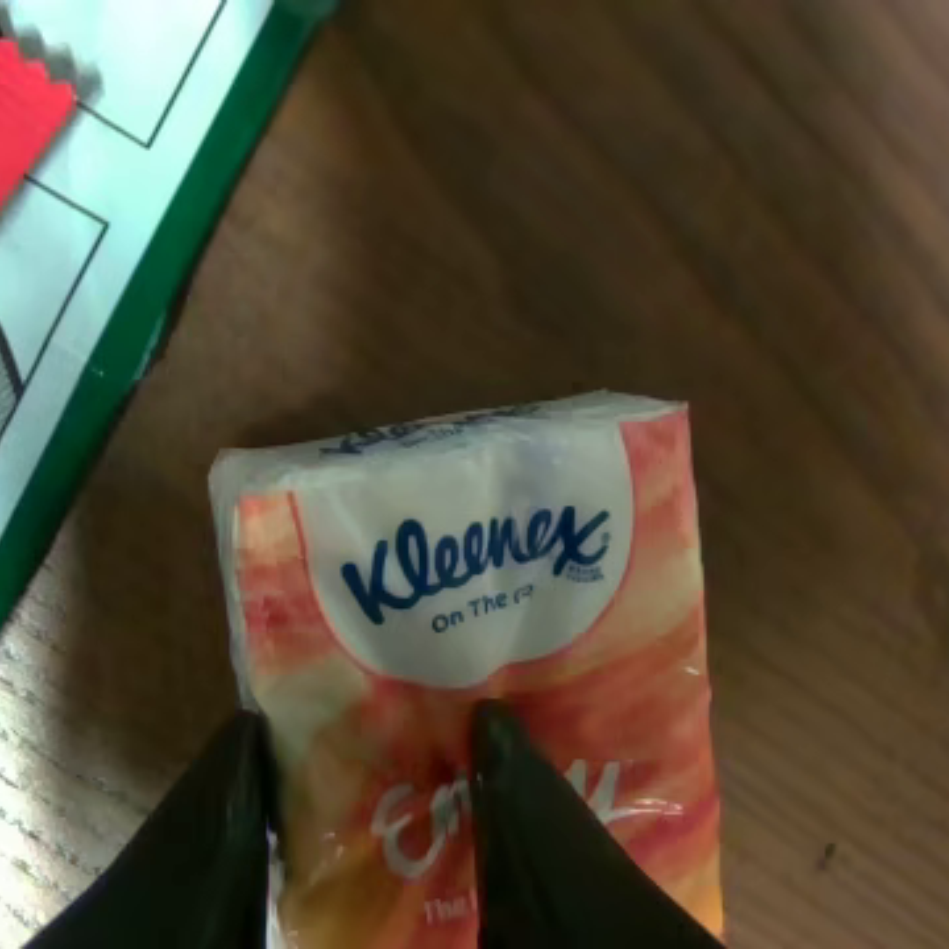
[request] Are you pointing at the package at (462,549) closely enough that the miss is under 0.84 inches? Return JSON.
[reply] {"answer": false}
